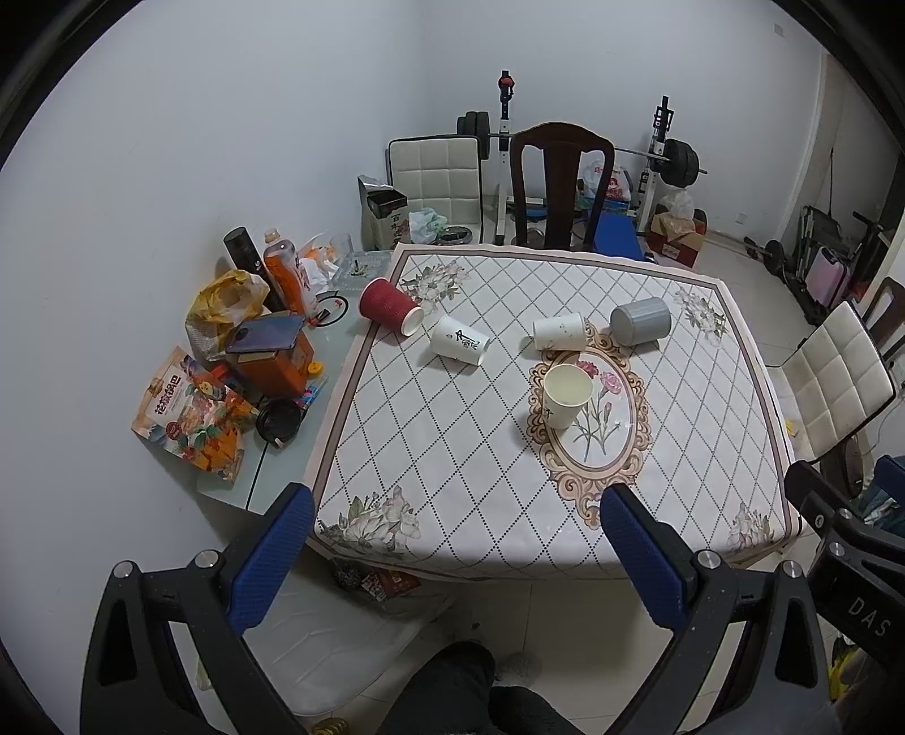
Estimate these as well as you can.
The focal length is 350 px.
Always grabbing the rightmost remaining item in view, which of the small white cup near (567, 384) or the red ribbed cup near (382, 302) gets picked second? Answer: the red ribbed cup
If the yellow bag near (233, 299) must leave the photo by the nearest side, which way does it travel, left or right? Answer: left
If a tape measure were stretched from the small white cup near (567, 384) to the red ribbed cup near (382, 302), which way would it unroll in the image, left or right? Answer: left
